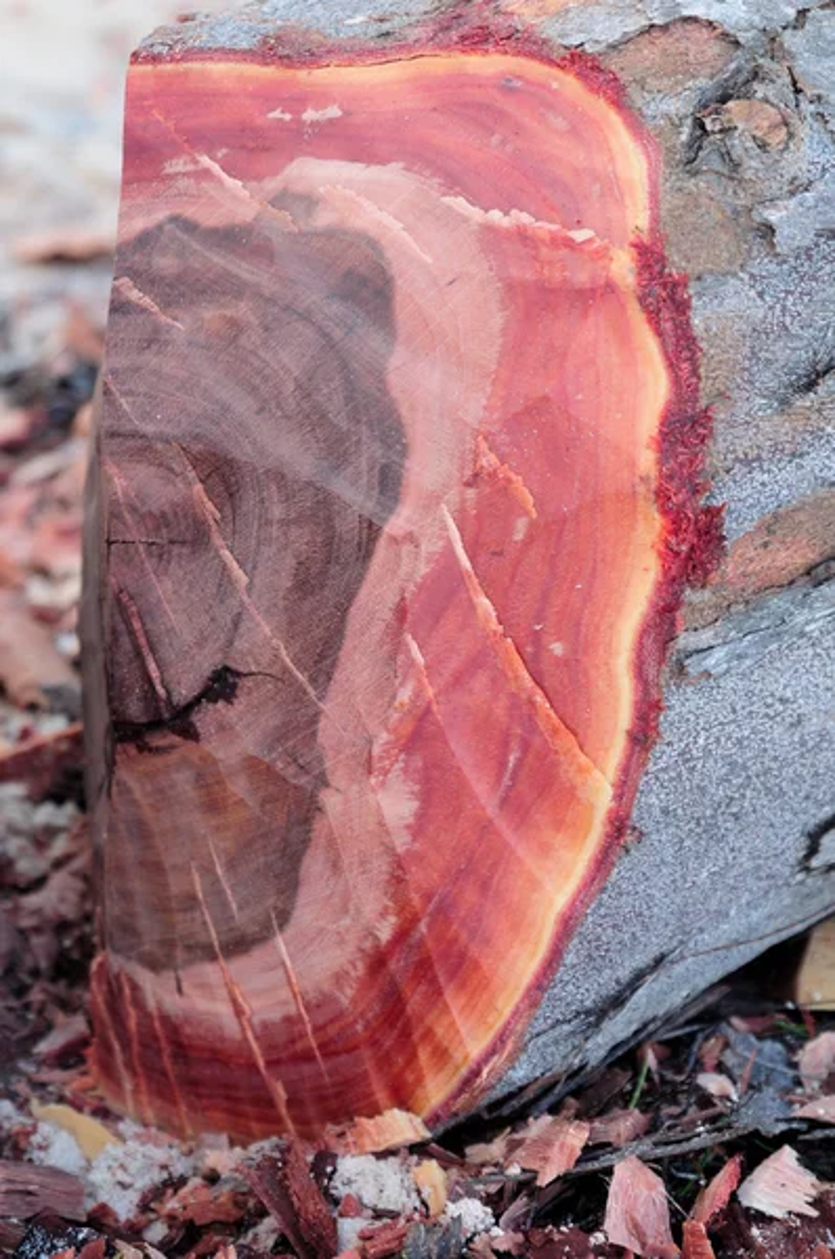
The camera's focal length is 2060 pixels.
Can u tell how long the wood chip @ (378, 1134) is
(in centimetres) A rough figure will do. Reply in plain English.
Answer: The estimated length of the wood chip @ (378, 1134) is 4 cm.
